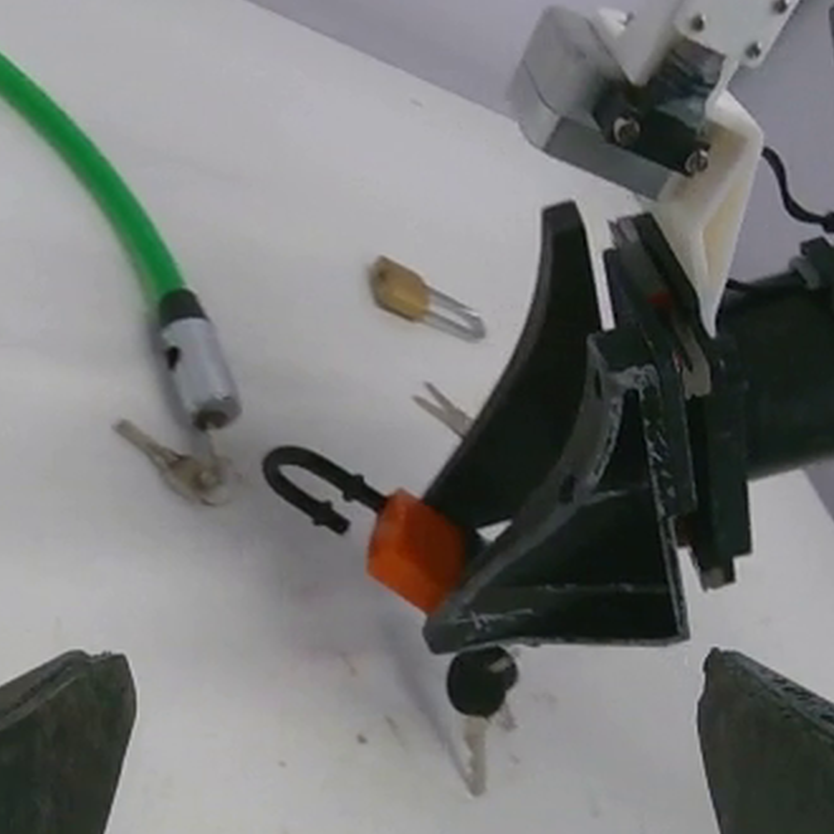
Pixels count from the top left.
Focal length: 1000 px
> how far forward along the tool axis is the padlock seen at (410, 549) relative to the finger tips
Approximately 12.1 cm.
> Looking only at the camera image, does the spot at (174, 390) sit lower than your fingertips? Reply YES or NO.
NO.
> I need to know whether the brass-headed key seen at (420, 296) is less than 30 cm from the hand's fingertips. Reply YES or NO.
NO.
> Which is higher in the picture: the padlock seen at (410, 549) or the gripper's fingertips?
The padlock seen at (410, 549).
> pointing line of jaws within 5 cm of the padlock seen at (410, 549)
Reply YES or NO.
NO.
